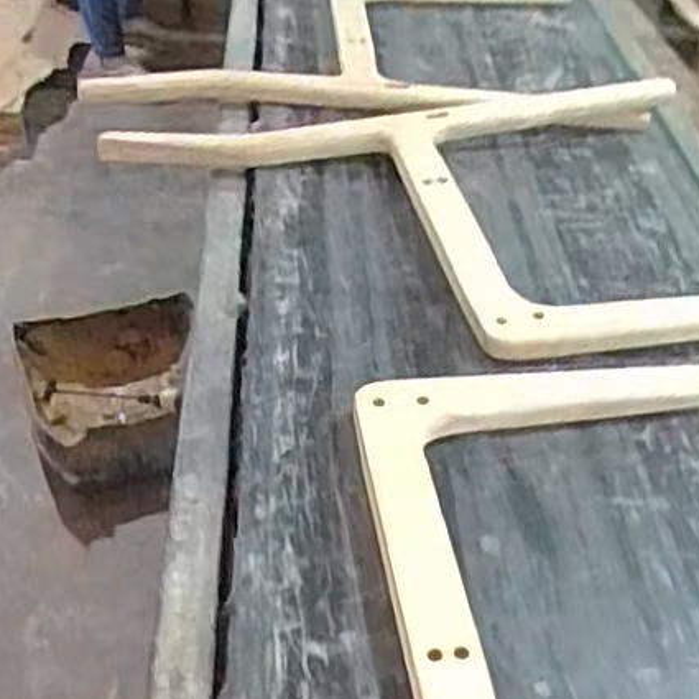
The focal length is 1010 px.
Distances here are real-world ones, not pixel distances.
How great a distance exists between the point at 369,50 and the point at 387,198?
46.7 centimetres

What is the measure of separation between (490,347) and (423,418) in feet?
0.514

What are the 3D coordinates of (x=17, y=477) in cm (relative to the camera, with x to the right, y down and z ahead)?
(-60.6, 23.4, 183.4)

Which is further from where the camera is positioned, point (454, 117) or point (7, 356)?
point (7, 356)

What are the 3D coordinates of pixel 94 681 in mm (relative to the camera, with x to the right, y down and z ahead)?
(-379, 494, 1479)

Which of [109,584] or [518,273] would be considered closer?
[518,273]

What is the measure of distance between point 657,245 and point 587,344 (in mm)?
227

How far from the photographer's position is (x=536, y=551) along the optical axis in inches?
31.99

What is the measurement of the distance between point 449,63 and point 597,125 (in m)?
0.377

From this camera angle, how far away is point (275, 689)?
0.697 meters

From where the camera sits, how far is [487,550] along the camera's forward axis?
0.809 m

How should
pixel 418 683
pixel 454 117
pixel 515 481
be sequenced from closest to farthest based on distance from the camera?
pixel 418 683 → pixel 515 481 → pixel 454 117

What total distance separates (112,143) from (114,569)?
755 mm

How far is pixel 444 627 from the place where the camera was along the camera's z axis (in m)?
0.708

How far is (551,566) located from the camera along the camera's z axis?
0.803 meters

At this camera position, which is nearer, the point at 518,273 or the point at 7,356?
the point at 518,273

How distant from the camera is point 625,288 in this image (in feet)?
3.657

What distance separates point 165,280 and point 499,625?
1.584 metres

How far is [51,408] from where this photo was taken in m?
1.852

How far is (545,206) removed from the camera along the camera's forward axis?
1.277 m

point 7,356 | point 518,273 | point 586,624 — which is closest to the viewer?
point 586,624

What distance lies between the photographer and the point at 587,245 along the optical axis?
47.64 inches

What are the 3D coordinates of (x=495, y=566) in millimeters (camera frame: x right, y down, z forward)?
(118, 174, 799)
